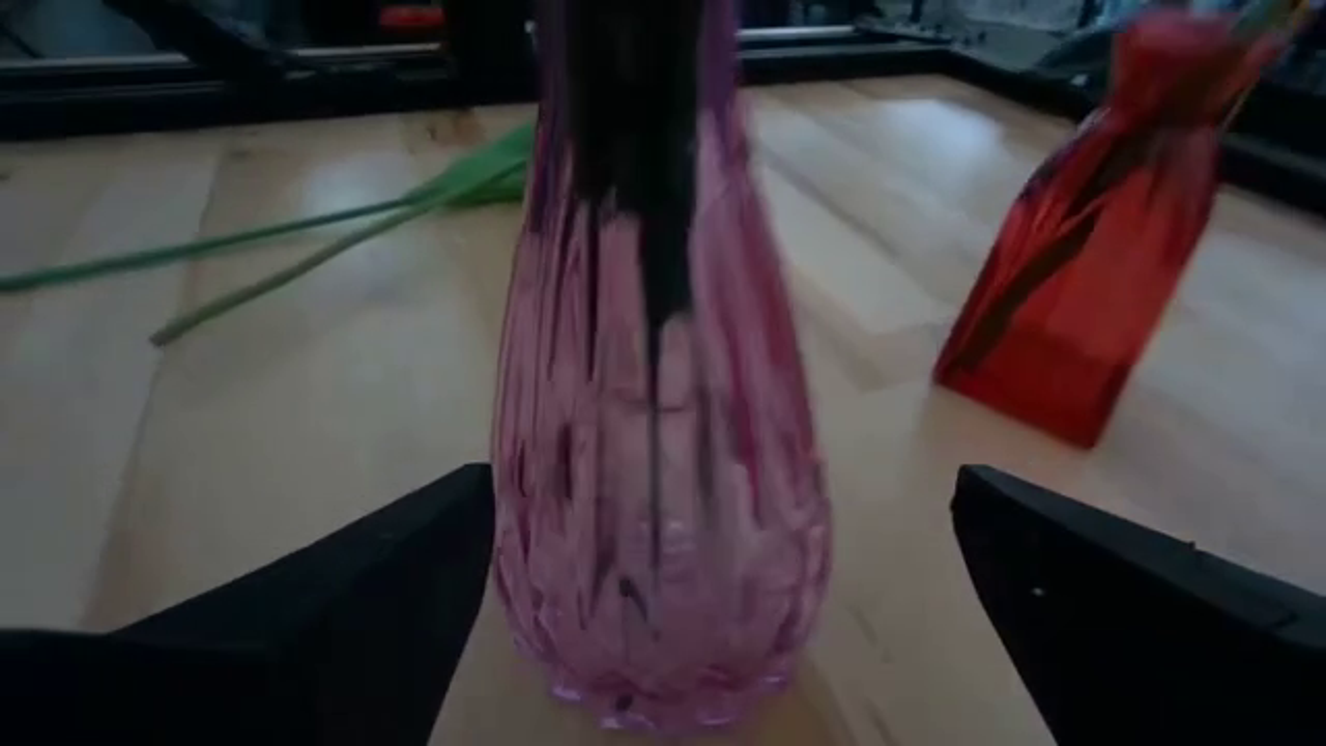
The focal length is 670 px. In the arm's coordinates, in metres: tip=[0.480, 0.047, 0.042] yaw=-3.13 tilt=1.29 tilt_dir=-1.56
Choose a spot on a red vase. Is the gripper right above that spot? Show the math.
Red vase: pixel (1086, 270)
Where the gripper would land: (733, 491)
Error right in the image ≈ 0.103 m
Error up in the image ≈ 0.087 m
Image right, in the arm's axes = (cos(yaw), sin(yaw)) = (cos(-3.13), sin(-3.13)) = (-1.000, -0.012)
Image up, in the arm's axes = (-sin(yaw), cos(yaw)) = (0.012, -1.000)
Move = error right * image right + error up * image up = 0.103 * (-1.000, -0.012) + 0.087 * (0.012, -1.000) = (-0.102, -0.088) m
Target = tip + move = (0.480, 0.047) + (-0.102, -0.088) = (0.378, -0.041) m
Length of the move = sqrt((-0.102)^2 + (-0.088)^2) = 0.135 m
Lined up (within 0.02 m)? 0.135 >= 0.02, so no
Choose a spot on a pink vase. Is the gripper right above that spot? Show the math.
Pink vase: pixel (659, 415)
Where the gripper would land: (733, 491)
Error right in the image ≈ -0.012 m
Error up in the image ≈ -0.002 m
Image right, in the arm's axes = (cos(yaw), sin(yaw)) = (cos(-3.13), sin(-3.13)) = (-1.000, -0.012)
Image up, in the arm's axes = (-sin(yaw), cos(yaw)) = (0.012, -1.000)
Move = error right * image right + error up * image up = -0.012 * (-1.000, -0.012) + (-0.002) * (0.012, -1.000) = (0.012, 0.002) m
Target = tip + move = (0.480, 0.047) + (0.012, 0.002) = (0.492, 0.049) m
Length of the move = sqrt(0.012^2 + 0.002^2) = 0.012 m
Lined up (within 0.02 m)? 0.012 < 0.02, so yes
